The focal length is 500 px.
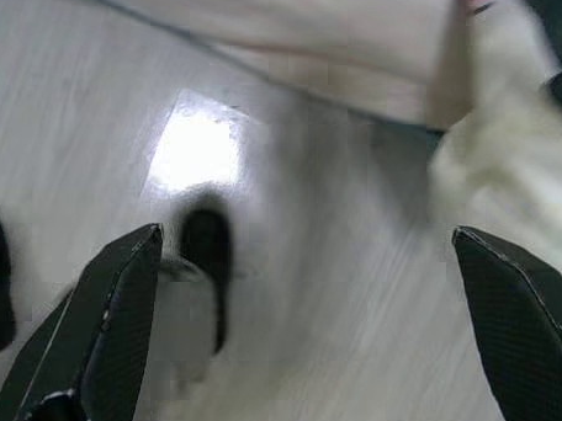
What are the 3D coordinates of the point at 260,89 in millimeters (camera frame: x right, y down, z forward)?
(-26, -152, 619)

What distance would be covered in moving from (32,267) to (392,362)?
479 mm

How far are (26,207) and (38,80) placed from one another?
0.158 m

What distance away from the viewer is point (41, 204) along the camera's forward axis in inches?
24.42

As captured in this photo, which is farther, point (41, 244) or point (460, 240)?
point (41, 244)

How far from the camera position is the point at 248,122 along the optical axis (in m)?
0.624

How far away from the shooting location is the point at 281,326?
0.659m

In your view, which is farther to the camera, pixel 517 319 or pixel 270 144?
pixel 270 144

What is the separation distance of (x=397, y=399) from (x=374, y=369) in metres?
0.053

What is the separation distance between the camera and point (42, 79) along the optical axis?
602 mm

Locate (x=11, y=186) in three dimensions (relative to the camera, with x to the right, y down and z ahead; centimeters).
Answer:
(-33.6, -3.0, 61.6)

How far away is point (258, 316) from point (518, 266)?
580mm

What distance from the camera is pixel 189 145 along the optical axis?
0.623 meters

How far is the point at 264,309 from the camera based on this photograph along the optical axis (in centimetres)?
65.3

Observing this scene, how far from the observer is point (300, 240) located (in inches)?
25.50

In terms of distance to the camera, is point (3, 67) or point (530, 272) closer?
point (530, 272)

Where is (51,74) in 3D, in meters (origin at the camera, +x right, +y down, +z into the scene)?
(-0.284, -0.168, 0.602)

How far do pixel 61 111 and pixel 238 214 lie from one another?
25.5 centimetres

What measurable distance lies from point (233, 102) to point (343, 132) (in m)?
0.143

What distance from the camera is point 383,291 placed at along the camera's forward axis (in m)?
0.668

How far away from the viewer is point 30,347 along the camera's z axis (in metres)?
0.075
